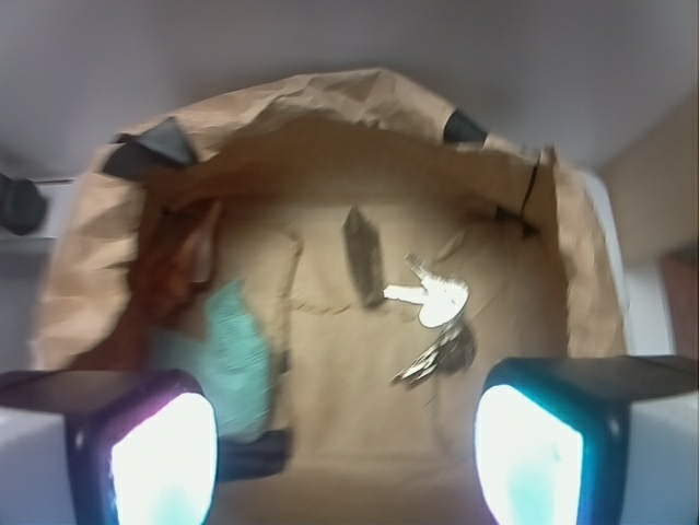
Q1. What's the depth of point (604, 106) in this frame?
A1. Estimated at 20.5 cm.

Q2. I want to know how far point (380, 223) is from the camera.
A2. Approximately 25.4 cm.

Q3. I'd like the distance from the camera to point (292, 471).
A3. Point (292, 471) sits about 21.4 cm away.

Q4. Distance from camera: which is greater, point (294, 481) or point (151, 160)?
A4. I think point (294, 481).

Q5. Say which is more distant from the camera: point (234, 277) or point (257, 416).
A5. Farther: point (234, 277)

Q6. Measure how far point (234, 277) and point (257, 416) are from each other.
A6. About 9.2 cm apart.

